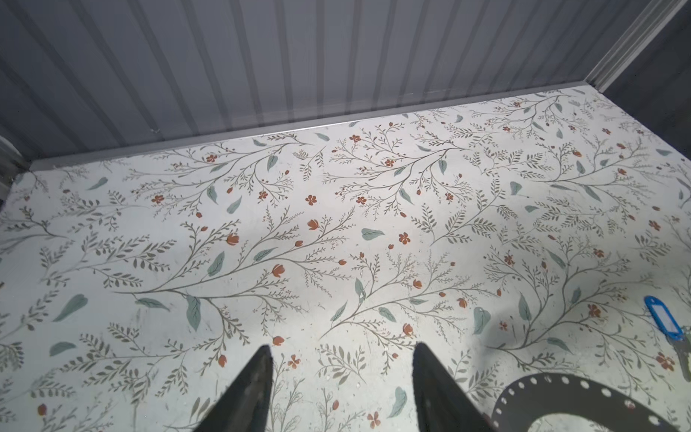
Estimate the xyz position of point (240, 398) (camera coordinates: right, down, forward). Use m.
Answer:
(-0.029, 0.046, 0.068)

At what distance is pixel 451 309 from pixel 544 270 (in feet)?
0.49

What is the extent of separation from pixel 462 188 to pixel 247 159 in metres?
0.34

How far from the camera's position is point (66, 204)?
0.33 meters

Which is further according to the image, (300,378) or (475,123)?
(475,123)

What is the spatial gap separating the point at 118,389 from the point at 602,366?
1.656 ft

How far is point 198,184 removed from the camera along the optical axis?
14.37 inches

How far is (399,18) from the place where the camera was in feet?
1.30

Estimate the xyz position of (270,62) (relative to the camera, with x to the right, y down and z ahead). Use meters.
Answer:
(-0.117, -0.223, 0.388)

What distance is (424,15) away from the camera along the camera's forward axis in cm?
40.4

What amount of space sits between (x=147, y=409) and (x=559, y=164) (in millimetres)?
654

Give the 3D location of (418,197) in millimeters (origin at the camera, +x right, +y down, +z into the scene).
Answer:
(112, -26, 386)

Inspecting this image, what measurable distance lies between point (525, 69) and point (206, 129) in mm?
675

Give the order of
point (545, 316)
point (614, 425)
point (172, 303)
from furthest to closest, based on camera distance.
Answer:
point (545, 316) > point (172, 303) > point (614, 425)

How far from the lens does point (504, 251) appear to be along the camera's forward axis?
1.148ft

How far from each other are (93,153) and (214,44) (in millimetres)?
258

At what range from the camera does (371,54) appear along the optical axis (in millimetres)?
428

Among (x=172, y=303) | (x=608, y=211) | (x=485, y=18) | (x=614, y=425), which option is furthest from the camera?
(x=485, y=18)

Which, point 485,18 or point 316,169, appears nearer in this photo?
point 316,169

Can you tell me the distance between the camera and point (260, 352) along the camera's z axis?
0.287 feet

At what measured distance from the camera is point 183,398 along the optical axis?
238 millimetres

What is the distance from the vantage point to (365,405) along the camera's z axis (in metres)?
0.25

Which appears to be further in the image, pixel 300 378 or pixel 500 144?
pixel 500 144
